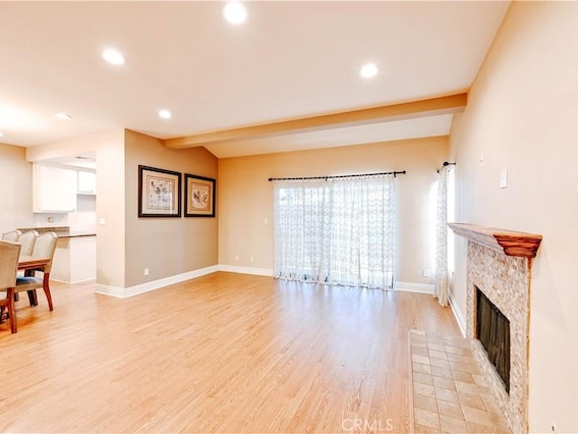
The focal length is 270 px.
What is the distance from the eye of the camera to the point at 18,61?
2284 millimetres

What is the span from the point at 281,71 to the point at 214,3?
2.91 feet

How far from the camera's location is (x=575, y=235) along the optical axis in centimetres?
101

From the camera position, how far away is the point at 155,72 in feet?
8.10

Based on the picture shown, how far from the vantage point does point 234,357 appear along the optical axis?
2.43 meters

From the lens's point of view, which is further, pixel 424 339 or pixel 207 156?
pixel 207 156

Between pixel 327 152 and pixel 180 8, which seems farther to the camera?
pixel 327 152

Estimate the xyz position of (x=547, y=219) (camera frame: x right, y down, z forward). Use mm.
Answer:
(1164, 12, 1189)

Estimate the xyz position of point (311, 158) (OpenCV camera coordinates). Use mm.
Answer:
(447, -1138, 5184)

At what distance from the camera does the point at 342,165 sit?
492 cm

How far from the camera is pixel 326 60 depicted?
88.9 inches

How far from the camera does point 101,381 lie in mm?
2056

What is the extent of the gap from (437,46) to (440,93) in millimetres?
880

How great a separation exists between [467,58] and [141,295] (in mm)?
5002

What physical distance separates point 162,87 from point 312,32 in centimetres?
171

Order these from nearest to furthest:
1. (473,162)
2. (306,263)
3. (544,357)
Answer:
1. (544,357)
2. (473,162)
3. (306,263)

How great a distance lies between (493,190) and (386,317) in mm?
2038

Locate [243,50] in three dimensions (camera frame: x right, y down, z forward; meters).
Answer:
(-0.36, -1.32, 2.12)

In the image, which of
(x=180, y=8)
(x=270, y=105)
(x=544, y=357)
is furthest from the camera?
(x=270, y=105)

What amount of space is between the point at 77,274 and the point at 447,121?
22.5 ft

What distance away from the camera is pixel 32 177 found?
5.35m

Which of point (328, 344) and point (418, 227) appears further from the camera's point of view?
point (418, 227)

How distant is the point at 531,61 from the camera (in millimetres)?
1360
